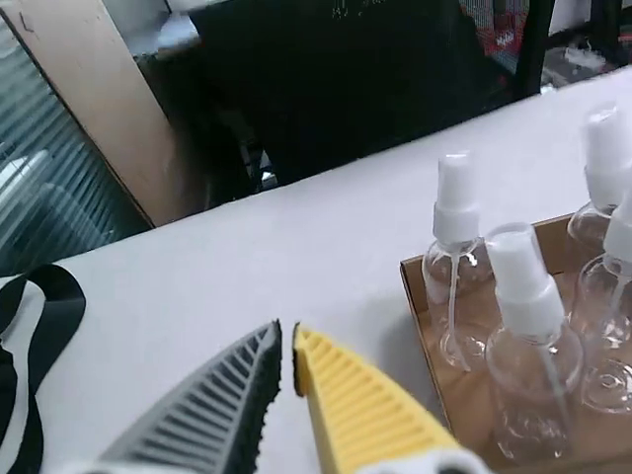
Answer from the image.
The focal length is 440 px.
Is the spot at (82, 399) nearer the camera than the spot at (611, 47) is? Yes
What's the camera depth reading for the spot at (118, 372)? Approximately 46.0 centimeters
From where this photo was taken, how far away is the spot at (246, 372)? Approximately 10.4 centimeters
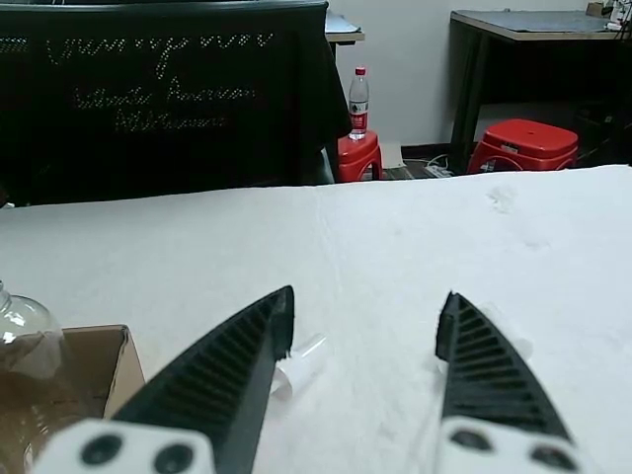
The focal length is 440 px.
Is the spot at (343, 366) nearer the camera than the spot at (78, 121) is? Yes
What's the camera depth reading for the spot at (121, 119)? Approximately 61.1 centimeters
From where this photo was taken, how far away is the spot at (557, 121)? Approximately 209.3 centimeters
